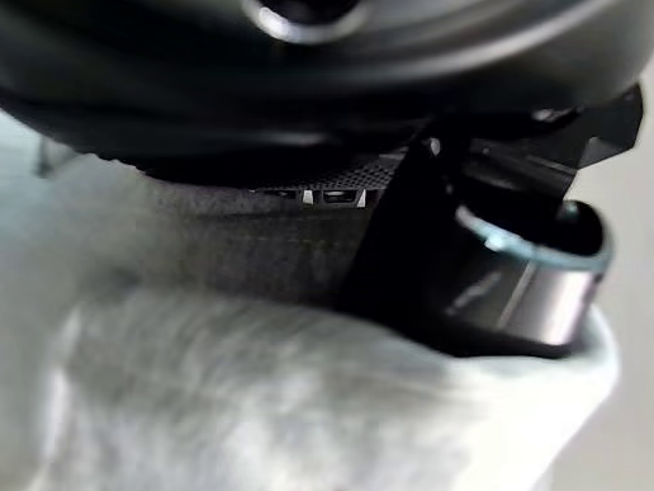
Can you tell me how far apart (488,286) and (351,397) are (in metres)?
0.03

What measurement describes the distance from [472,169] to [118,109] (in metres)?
0.06

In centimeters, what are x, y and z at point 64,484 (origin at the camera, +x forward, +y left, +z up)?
(7.4, 5.3, -4.8)

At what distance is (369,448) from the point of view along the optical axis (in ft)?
0.21

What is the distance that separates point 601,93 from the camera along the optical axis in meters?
0.06

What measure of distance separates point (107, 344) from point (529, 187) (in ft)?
0.29

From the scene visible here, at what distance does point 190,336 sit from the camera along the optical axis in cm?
7.7

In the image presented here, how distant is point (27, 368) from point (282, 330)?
66 mm

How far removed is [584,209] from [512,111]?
22 mm

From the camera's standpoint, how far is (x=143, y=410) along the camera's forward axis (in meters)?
0.07

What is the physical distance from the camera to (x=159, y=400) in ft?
0.24

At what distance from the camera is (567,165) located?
2.62 inches

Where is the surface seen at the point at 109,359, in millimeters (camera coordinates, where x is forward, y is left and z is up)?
(79, 46, -24)

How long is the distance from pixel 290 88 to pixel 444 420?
5.7 centimetres

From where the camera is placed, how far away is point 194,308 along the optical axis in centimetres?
8.1

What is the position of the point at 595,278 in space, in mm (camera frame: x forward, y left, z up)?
(79, -54, -7)

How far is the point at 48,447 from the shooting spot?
7.7 centimetres

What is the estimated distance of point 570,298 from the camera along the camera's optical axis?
8.5 centimetres
